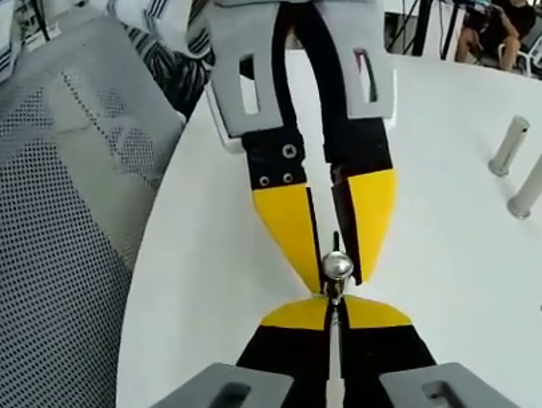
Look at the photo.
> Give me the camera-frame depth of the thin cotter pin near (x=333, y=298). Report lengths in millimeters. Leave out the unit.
113
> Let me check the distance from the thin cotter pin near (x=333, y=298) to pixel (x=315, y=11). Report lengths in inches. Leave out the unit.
5
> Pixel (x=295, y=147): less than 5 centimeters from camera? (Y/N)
N
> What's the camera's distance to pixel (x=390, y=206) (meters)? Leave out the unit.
0.11
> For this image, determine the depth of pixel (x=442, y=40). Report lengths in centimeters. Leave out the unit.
147
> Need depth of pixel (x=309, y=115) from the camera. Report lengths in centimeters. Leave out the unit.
31
